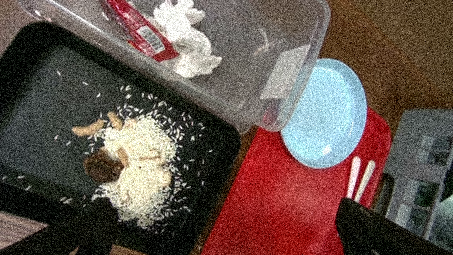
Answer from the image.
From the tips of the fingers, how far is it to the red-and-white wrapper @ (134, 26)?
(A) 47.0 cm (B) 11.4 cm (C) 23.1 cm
C
